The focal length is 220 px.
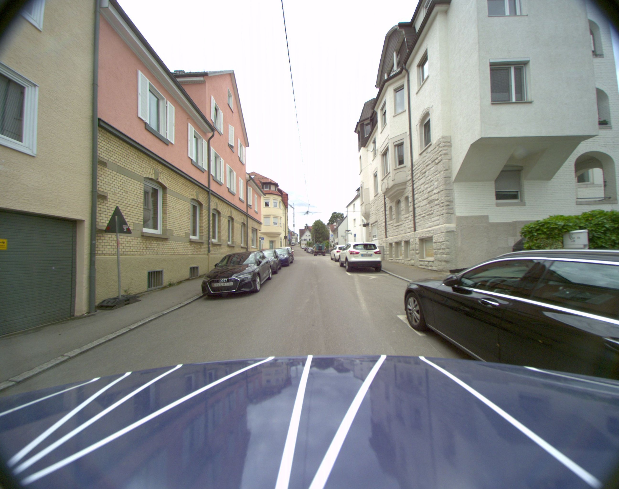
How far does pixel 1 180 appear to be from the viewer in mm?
4045

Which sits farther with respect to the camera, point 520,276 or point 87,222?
point 87,222

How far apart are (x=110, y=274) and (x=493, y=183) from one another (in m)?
14.1

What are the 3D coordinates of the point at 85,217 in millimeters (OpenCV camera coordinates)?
(-5735, -751, 5524)

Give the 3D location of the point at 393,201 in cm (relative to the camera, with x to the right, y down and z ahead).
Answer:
(573, -310, 1496)

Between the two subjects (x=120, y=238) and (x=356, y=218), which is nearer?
(x=120, y=238)

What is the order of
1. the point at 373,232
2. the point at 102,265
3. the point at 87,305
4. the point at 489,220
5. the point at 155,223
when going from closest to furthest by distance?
the point at 87,305 < the point at 102,265 < the point at 155,223 < the point at 489,220 < the point at 373,232

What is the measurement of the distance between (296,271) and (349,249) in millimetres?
3881

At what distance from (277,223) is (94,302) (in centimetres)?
3169

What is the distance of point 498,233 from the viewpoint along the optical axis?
9022 millimetres

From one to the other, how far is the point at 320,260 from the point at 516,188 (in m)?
15.0

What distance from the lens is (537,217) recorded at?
9097 millimetres

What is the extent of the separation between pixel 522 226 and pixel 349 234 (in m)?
34.5

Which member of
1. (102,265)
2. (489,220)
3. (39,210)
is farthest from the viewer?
(489,220)

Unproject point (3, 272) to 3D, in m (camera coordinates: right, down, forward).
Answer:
(-5.94, 0.50, 4.21)

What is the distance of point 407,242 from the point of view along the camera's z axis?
13.3m

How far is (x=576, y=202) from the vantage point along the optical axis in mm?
11069

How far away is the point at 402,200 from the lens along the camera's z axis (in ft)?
44.3

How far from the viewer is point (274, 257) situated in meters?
12.6

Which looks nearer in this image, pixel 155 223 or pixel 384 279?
pixel 155 223

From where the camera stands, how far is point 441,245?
9374 millimetres

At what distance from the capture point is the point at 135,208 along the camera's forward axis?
23.4 feet

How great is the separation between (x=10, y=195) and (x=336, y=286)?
8146 mm
